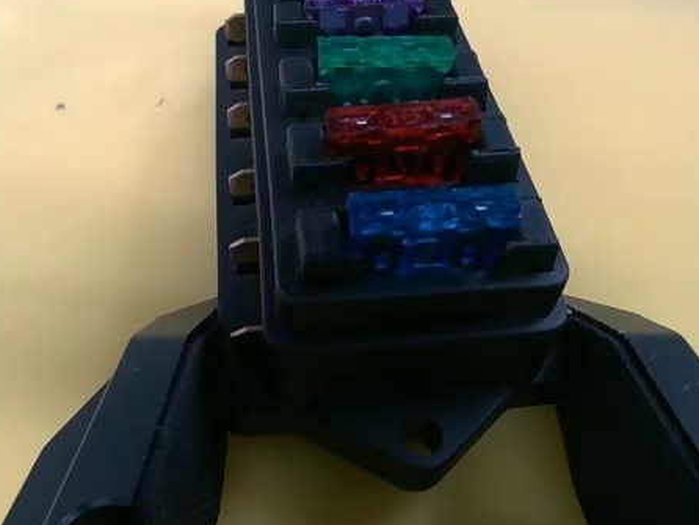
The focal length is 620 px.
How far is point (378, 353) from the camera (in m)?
0.075
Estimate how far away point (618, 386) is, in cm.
7.2
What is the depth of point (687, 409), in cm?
6.3
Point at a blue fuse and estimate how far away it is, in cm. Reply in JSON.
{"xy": [409, 232], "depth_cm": 7.2}
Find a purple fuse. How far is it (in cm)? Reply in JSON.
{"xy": [370, 5], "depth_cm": 10.5}
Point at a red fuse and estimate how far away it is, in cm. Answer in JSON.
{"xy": [395, 143], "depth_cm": 8.4}
